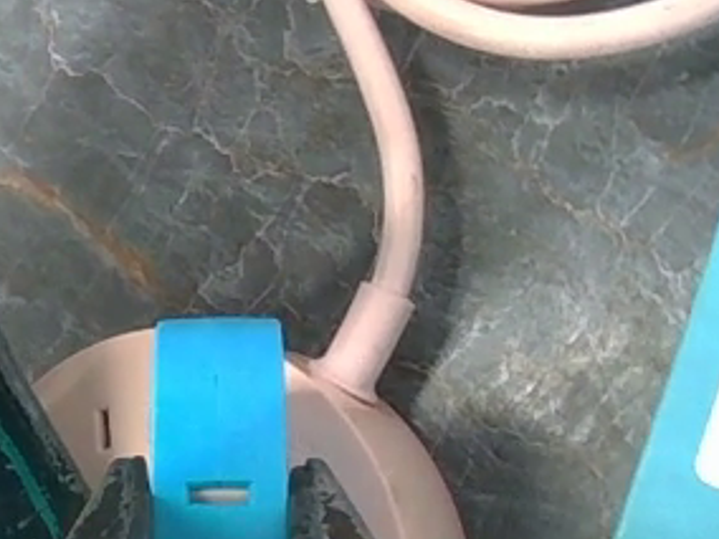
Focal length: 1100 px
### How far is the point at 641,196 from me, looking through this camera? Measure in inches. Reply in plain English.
The camera sees the point at 641,196 at a depth of 7.9 inches.

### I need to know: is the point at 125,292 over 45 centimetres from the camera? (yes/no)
No

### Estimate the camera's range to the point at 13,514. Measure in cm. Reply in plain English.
From where the picture was taken, the point at 13,514 is about 17.4 centimetres away.

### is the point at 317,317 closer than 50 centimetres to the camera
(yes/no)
Yes

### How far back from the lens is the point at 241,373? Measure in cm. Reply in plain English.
The camera is separated from the point at 241,373 by 13.3 centimetres.

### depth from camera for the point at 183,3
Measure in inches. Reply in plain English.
The distance between the lens and the point at 183,3 is 9.7 inches.

